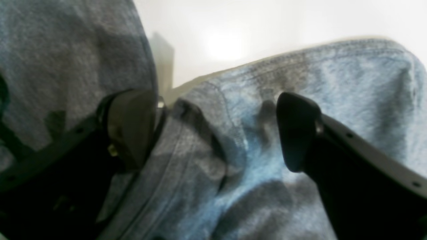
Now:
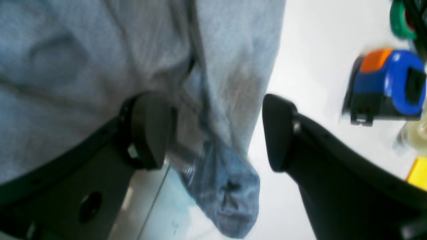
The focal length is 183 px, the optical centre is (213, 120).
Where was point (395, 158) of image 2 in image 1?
out of view
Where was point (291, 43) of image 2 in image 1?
out of view
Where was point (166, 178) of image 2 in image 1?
out of view
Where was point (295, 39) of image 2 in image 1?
out of view
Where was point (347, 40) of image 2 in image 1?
out of view
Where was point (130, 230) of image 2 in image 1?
out of view
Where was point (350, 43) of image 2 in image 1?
out of view
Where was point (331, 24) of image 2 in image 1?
out of view
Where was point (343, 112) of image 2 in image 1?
out of view
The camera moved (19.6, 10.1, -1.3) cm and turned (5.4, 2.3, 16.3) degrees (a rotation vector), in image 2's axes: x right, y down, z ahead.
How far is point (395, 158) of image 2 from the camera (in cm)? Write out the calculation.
In image 1: out of view, so can't triangulate
Estimated depth ≈ 26.4 cm
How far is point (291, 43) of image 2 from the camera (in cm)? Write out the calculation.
In image 1: out of view, so can't triangulate
Estimated depth ≈ 19.8 cm
